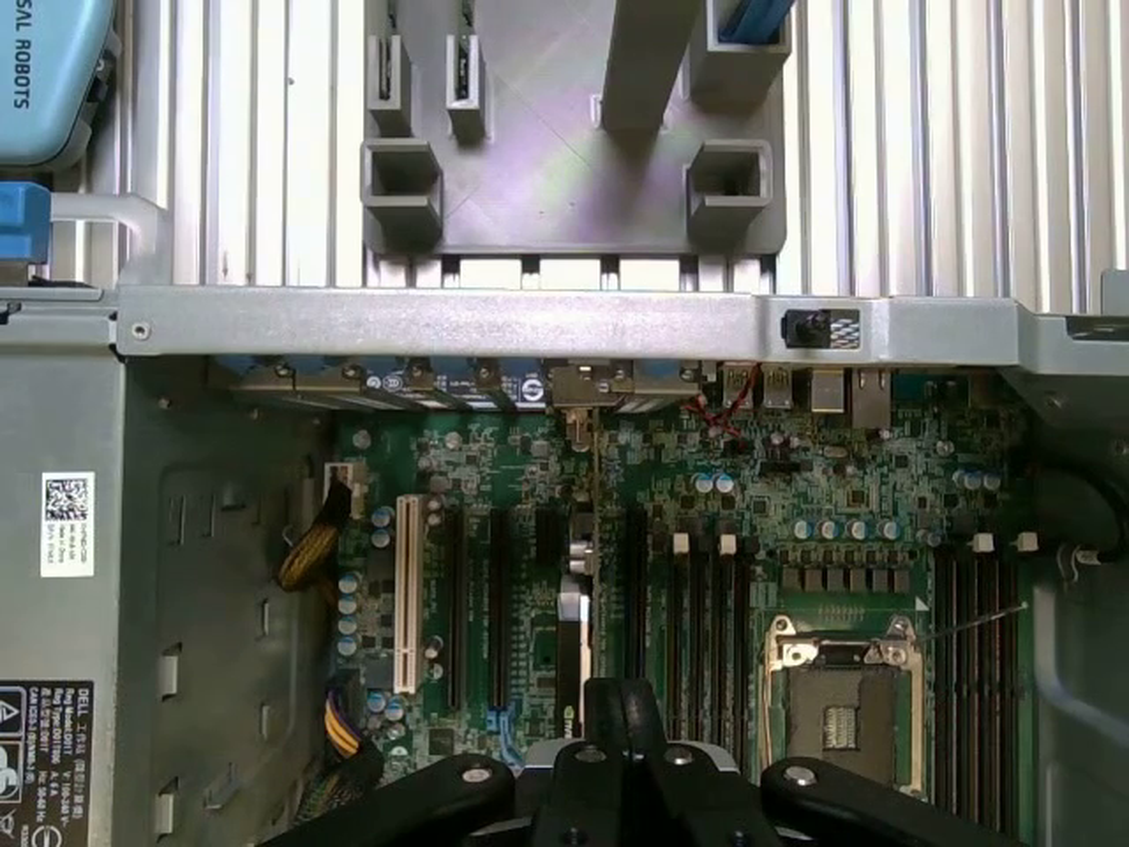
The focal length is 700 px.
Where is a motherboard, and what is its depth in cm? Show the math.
Position in the image: (808, 577)
Endpoints: (338, 591), (1024, 606)
Span in pixels = √((1024 − 338)² + (606 − 591)²) = 686 px
True span ≈ 31.5 cm
Distance from the camera = focal length × true span ÷ span in pixels = 700 × 31.5 ÷ 686 = 32.1 cm
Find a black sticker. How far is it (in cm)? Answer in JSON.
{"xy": [44, 715], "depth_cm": 16.8}
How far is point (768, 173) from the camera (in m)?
0.309
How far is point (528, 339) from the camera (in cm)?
16.9
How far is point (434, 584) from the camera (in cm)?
31.7
